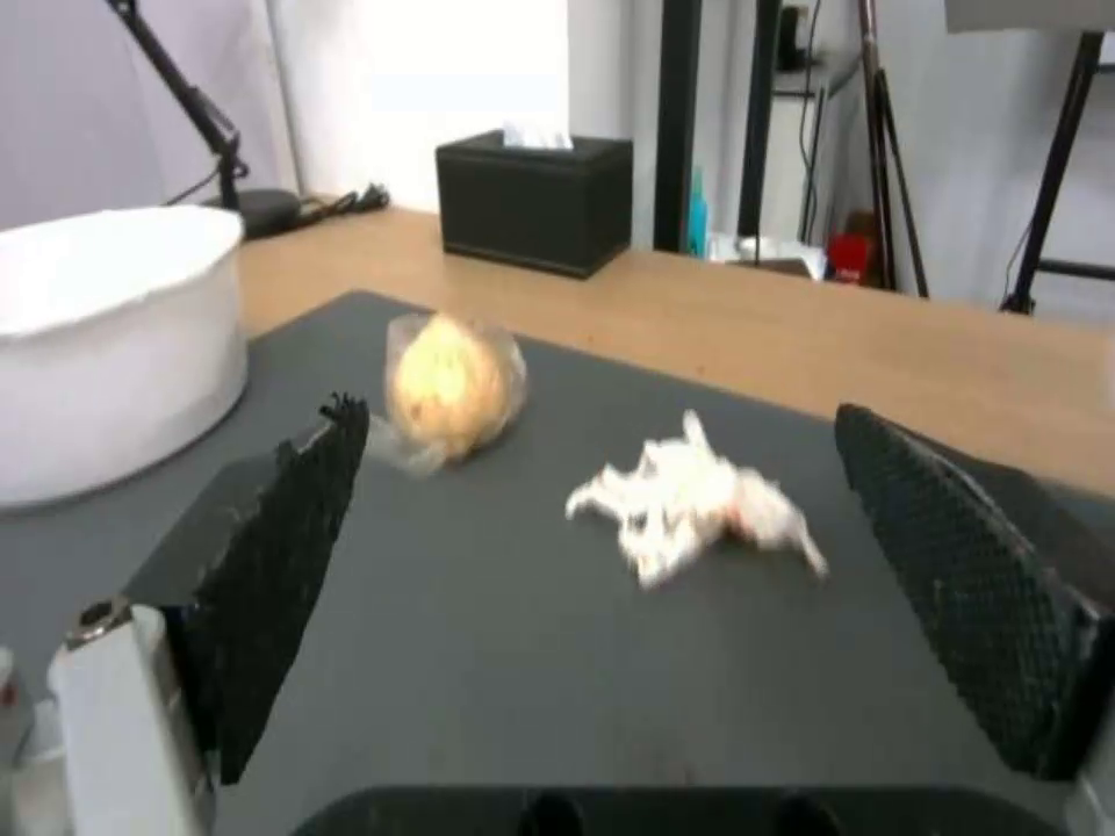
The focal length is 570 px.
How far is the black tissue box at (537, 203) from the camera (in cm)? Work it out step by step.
Physical span ~ 22.8 cm
Edges: (439, 195), (631, 211)
Span in pixels = sqrt((631 - 439)**2 + (211 - 195)**2) = 193 px
Depth = focal length * physical span / span in pixels = 570 * 22.8 / 193 = 67.3 cm
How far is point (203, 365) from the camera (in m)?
0.379
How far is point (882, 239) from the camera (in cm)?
232.4
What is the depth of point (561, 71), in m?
0.691
